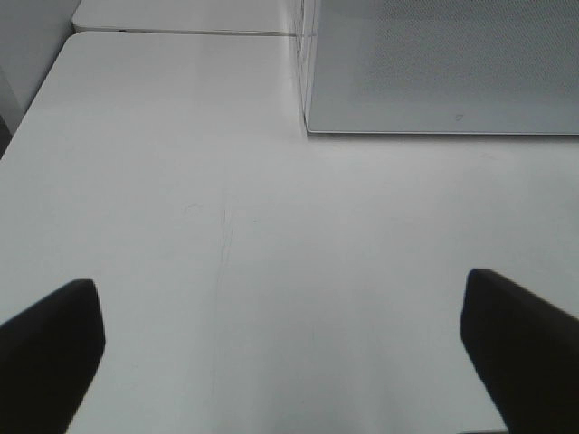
Which is farther out, the surface at [106, 297] or the surface at [255, 152]? Answer in a sentence.
Answer: The surface at [255, 152] is farther.
Which is farther out, the surface at [317, 291] or the surface at [384, 145]? Answer in a sentence.
Answer: The surface at [384, 145] is farther.
Which is farther out, the surface at [419, 345] or the surface at [453, 61]? Answer in a sentence.
Answer: The surface at [453, 61] is farther.
How far is the surface at [50, 134] from me, looking through this camera? Answer in a sentence.
Answer: It's 53.4 cm away.
